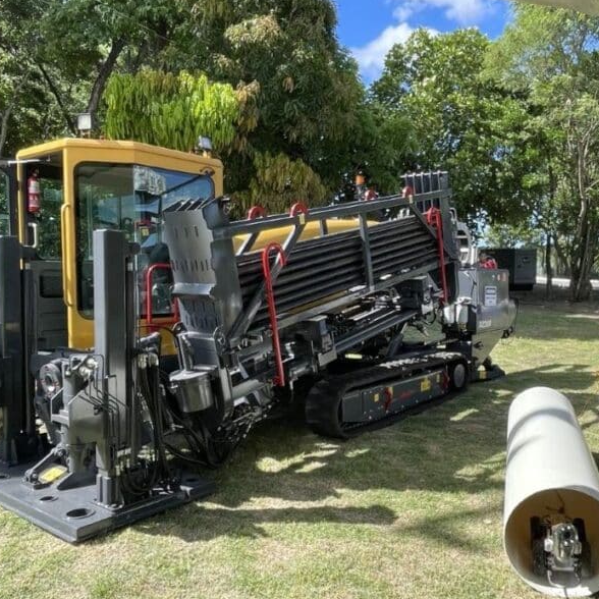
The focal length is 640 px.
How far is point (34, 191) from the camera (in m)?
4.66
